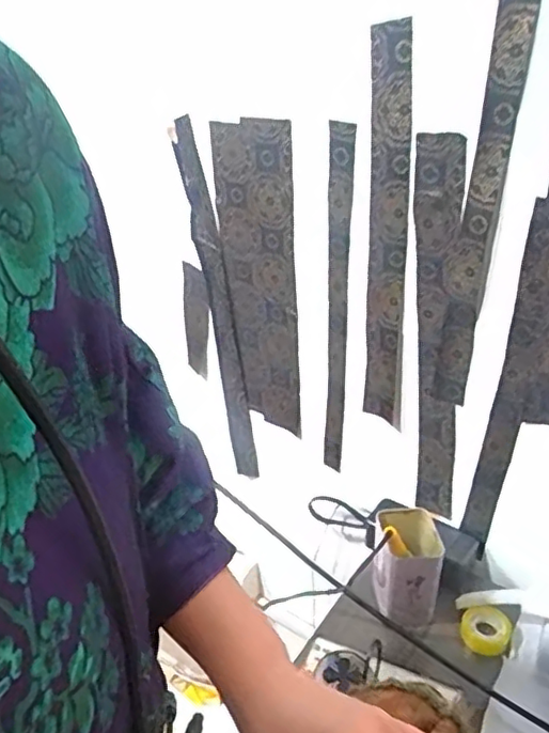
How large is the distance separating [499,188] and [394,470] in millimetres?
370

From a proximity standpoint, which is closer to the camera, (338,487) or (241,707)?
(241,707)

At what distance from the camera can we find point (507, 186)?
597 mm

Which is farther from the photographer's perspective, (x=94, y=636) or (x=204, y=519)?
(x=204, y=519)

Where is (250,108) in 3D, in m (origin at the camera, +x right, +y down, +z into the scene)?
(-0.026, -0.281, 0.700)

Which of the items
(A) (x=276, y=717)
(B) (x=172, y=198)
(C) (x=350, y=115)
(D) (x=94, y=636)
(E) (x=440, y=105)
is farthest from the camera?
(B) (x=172, y=198)

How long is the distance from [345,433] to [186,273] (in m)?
0.31

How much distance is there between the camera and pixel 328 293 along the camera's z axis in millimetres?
748

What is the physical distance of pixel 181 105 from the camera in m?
0.76

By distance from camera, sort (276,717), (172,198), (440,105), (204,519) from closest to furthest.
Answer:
(276,717) → (204,519) → (440,105) → (172,198)

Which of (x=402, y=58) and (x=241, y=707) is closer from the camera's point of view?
(x=241, y=707)

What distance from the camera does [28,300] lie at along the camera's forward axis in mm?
209

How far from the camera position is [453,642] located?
68.7 cm

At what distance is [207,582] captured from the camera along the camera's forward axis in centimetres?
40.5

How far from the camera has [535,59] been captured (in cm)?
53.6

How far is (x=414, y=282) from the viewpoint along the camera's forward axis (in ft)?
2.19

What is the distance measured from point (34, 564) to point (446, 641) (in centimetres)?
60.8

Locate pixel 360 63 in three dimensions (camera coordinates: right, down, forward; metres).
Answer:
(0.081, -0.285, 0.606)

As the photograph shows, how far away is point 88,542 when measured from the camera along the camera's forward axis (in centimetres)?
22.5

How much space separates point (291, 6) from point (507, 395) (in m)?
0.46

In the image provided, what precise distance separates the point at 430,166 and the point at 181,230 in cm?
35.6

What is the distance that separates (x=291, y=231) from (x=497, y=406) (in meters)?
0.30

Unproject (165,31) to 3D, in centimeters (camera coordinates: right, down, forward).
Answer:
(-12.7, -38.9, 74.9)
